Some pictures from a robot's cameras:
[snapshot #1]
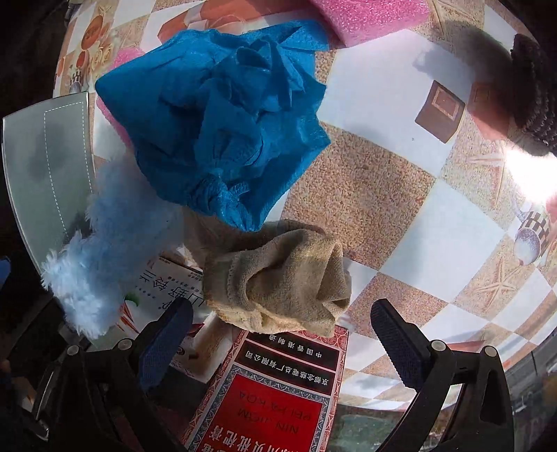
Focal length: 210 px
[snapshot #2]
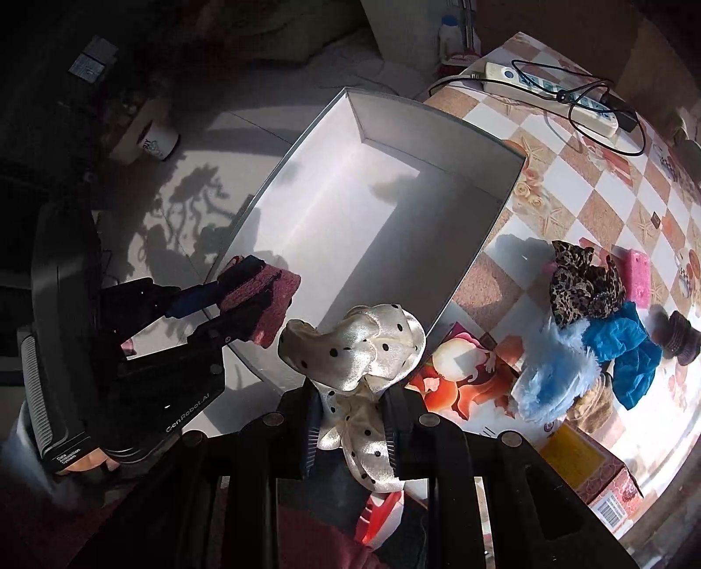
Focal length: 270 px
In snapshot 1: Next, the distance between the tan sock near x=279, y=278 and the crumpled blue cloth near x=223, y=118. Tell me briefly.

Around 6.8 cm, point to point.

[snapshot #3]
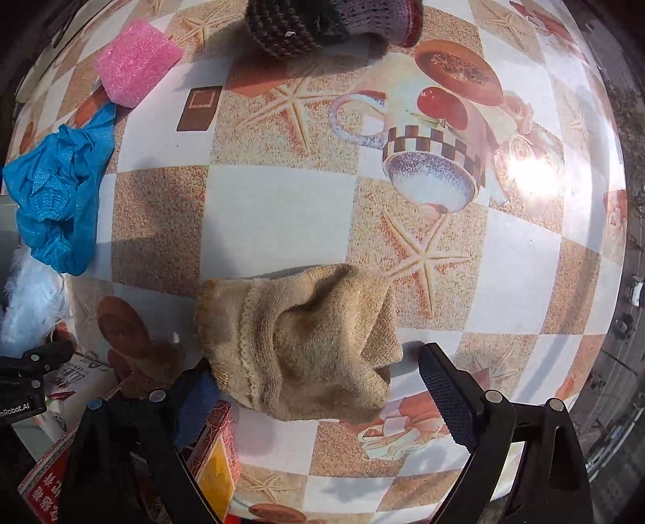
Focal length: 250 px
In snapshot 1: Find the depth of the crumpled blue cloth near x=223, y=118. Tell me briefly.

Close to 5.7 cm.

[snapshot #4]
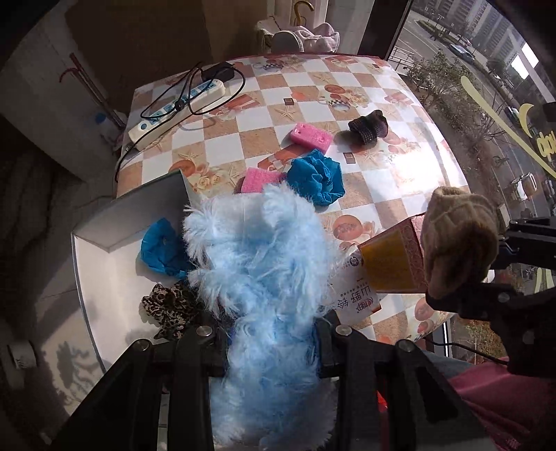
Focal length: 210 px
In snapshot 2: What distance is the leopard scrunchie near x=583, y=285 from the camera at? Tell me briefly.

Approximately 18.6 cm.

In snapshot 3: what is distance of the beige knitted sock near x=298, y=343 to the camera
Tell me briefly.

8.9 cm, roughly.

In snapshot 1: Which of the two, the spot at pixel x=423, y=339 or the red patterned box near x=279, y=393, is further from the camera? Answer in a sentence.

The red patterned box near x=279, y=393 is further away.

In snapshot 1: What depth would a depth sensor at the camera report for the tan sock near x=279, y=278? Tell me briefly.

Estimated at 9.4 cm.

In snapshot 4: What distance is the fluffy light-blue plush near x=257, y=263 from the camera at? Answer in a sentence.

It's 8.7 cm away.

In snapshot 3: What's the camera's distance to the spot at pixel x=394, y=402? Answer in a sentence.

It's about 12.1 cm away.

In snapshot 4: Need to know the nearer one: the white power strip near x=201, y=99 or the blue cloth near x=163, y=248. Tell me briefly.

the blue cloth

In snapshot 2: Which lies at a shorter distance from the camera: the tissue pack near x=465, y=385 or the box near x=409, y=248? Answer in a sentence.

That's the tissue pack.

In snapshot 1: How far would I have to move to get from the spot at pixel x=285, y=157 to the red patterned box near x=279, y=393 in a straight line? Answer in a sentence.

That's roughly 12.4 cm.

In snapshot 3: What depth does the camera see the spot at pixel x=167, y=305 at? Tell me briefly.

Approximately 11.1 cm.

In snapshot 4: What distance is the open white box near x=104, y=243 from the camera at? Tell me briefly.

28.3 cm, roughly.

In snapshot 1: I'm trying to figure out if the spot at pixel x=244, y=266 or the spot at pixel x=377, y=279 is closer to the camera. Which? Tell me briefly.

Going with the spot at pixel x=244, y=266.

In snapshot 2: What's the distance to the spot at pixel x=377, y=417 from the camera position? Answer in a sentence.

The camera is 10.3 cm from the spot at pixel x=377, y=417.

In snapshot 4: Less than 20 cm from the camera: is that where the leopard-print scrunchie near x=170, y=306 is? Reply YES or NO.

NO.

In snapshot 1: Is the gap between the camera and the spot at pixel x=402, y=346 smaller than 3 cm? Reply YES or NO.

NO.

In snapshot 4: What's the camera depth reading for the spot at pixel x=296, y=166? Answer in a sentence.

It's 28.7 cm away.

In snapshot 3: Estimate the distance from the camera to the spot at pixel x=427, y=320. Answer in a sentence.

Its depth is about 11.0 cm.

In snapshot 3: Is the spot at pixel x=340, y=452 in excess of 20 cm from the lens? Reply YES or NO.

NO.

